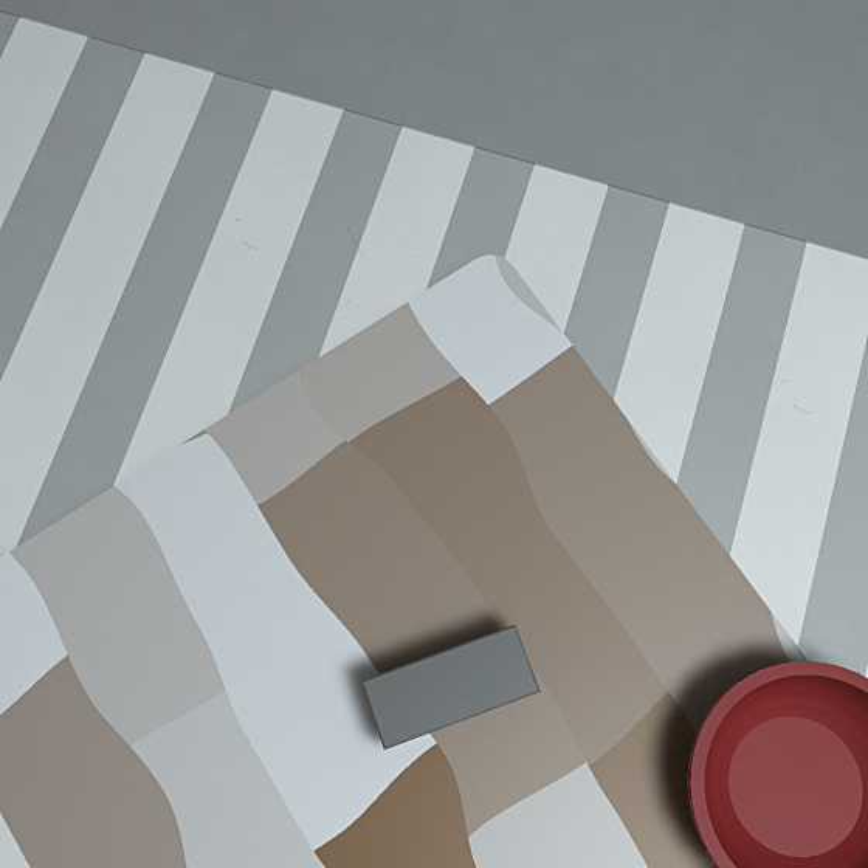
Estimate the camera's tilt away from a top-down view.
15°
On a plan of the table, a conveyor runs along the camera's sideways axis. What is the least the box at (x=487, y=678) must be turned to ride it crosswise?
69°
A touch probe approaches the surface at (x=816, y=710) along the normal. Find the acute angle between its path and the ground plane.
57°
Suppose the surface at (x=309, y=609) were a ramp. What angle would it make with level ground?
0°
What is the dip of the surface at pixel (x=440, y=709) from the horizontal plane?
0°
